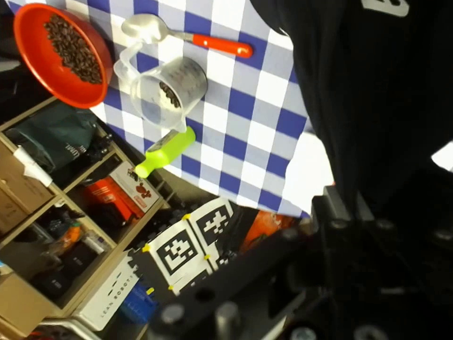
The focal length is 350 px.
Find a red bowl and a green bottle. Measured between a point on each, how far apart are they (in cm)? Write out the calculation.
Red bowl: at (34, 57), depth ~ 55.8 cm
Green bottle: at (167, 149), depth ~ 53.4 cm
Difference across the image ~ 26.6 cm
Depth difference = 55.8 - 53.4 = 2.4 cm
Straight-line distance = sqrt(difference across the image**2 + depth difference**2) = sqrt(26.6**2 + 2.4**2) = 26.7 cm
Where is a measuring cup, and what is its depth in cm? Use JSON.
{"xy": [177, 80], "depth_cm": 45.4}
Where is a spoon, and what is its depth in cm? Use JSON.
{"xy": [222, 46], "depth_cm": 46.0}
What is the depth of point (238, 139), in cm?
56.5
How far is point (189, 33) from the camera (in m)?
0.47
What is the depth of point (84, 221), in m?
1.54
